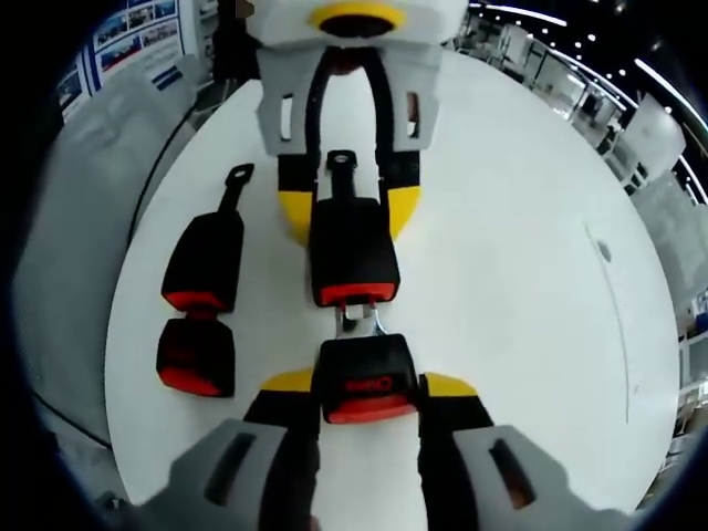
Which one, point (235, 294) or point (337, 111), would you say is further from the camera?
point (337, 111)

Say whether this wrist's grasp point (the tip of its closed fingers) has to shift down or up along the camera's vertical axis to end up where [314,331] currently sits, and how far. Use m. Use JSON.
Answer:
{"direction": "up", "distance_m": 0.024}

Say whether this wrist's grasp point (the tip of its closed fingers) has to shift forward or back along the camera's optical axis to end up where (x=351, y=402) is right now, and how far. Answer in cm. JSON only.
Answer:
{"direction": "back", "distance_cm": 2.7}

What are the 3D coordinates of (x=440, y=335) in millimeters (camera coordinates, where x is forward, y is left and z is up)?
(144, -52, -43)

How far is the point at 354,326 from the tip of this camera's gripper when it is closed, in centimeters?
3.1

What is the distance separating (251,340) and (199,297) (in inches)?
1.70

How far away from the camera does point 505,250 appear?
0.588ft

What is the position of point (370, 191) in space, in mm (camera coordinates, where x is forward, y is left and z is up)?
(196, -8, 69)

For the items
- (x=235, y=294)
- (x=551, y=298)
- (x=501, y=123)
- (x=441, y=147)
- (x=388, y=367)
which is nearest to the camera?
(x=388, y=367)

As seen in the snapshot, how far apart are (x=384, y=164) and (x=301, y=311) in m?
0.103

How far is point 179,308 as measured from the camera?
0.397 feet

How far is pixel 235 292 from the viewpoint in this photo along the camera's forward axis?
13.6cm

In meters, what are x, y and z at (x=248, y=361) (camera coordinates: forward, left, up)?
(0.128, 0.071, -0.057)

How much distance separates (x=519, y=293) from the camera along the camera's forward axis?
16.1 cm

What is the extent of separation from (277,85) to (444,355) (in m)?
0.182

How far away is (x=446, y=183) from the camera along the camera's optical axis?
8.31 inches

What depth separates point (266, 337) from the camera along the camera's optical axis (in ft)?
0.446

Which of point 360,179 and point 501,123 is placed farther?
point 501,123

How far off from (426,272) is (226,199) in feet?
0.594

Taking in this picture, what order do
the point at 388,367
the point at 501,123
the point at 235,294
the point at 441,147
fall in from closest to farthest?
the point at 388,367 → the point at 235,294 → the point at 441,147 → the point at 501,123

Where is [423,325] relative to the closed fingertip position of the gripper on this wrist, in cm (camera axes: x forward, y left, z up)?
(2.1, -3.6, 2.6)

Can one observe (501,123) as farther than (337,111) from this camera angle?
Yes

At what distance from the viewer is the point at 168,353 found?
3.73 inches

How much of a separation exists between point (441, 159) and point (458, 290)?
156mm

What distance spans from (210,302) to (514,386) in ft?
0.698

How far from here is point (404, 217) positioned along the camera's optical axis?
0.146 metres

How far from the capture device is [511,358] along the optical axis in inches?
5.37
